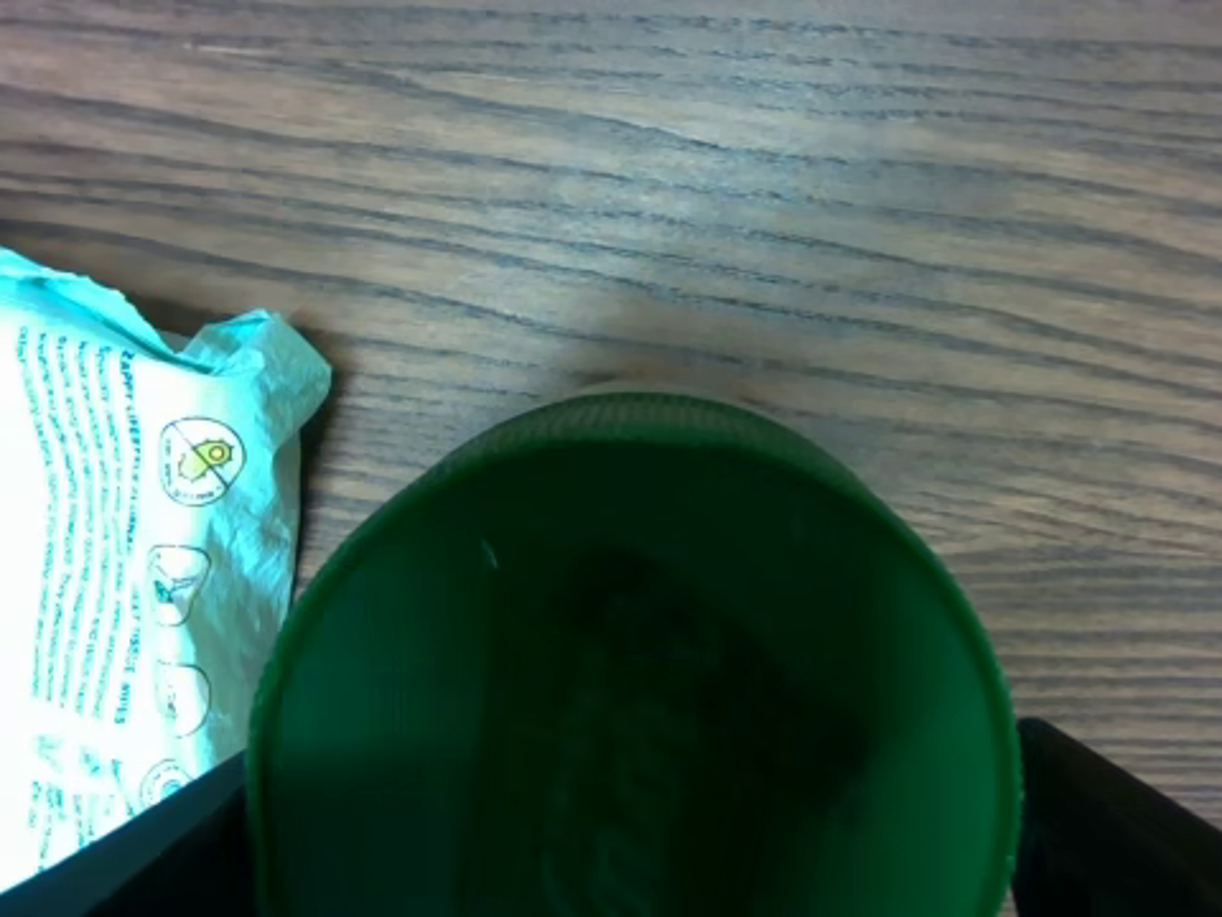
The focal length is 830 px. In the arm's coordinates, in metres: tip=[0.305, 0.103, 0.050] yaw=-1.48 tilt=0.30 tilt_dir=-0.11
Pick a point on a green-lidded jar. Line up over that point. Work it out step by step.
Green-lidded jar: at (630, 704)
Spot straight below the gripper: (681, 758)
Error right in the picture ~ -0.005 m
Error up in the picture ~ 0.019 m
Picture right, in the arm's axes = (cos(yaw), sin(yaw)) = (cos(-1.48), sin(-1.48)) = (0.091, -0.996)
Picture up, in the arm's axes = (-sin(yaw), cos(yaw)) = (0.996, 0.091)
Move = error right * picture right + error up * picture up = -0.005 * (0.091, -0.996) + 0.019 * (0.996, 0.091) = (0.018, 0.007) m
New position = tip + move = (0.305, 0.103) + (0.018, 0.007) = (0.323, 0.110) m
Length of the move = sqrt(0.018**2 + 0.007**2) = 0.019 m
Lined up already (within 0.02 m)? 0.019 < 0.02, so yes
